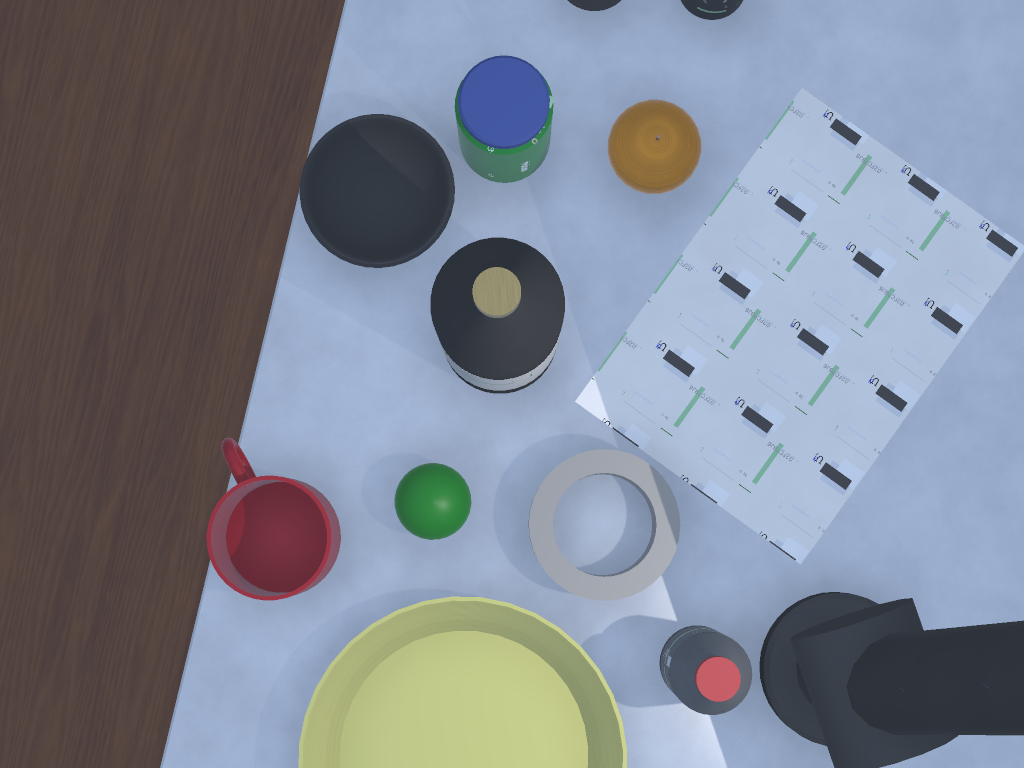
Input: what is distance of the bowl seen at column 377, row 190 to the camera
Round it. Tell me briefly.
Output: Looks like 1.6 metres.
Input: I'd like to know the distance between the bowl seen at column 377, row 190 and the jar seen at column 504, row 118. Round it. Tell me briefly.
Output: Around 0.2 metres, point to point.
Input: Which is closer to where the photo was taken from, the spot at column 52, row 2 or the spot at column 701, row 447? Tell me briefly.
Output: The nearer one is the spot at column 701, row 447.
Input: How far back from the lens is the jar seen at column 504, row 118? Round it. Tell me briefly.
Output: Roughly 1.5 metres from the viewpoint.
